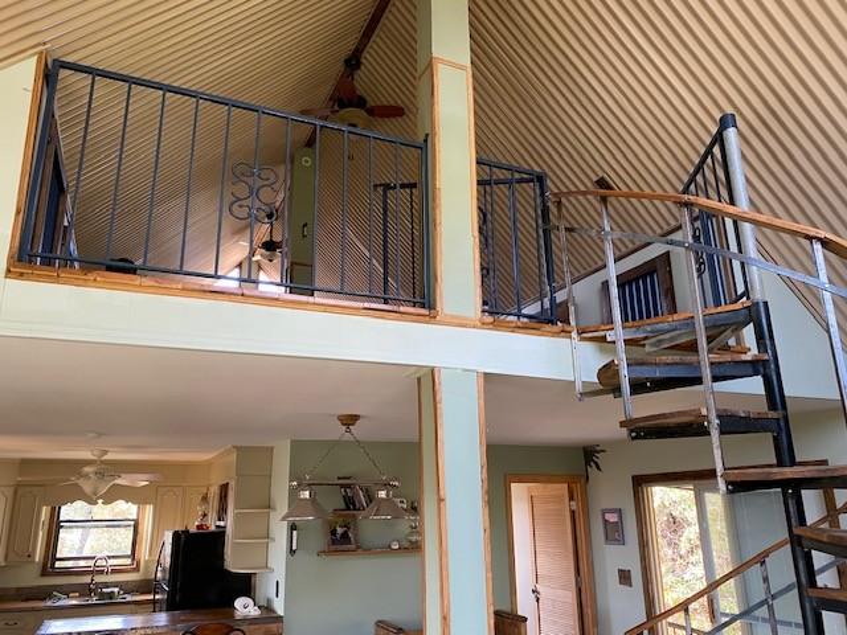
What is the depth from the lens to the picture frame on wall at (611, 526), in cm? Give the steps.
Edge pixels: (611, 507), (615, 545)
True span across the line of sight ≈ 38.7 cm
Span in pixels = sqrt((615 - 611)^2 + (545 - 507)^2) = 38 px
Focal length ≈ 650 px
Depth = focal length * true span / span in pixels = 650 * 38.7 / 38 = 662.0 cm
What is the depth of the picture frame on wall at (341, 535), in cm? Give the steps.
Edge pixels: (343, 515), (343, 551)
True span across the line of sight ≈ 32.9 cm
Span in pixels = 551 - 515 = 36 px
Depth = focal length * true span / span in pixels = 650 * 32.9 / 36 = 594.0 cm
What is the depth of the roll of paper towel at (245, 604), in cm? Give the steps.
Edge pixels: (233, 609), (260, 609)
True span across the line of sight ≈ 24.3 cm
Span in pixels = 260 - 233 = 27 px
Depth = focal length * true span / span in pixels = 650 * 24.3 / 27 = 585.0 cm
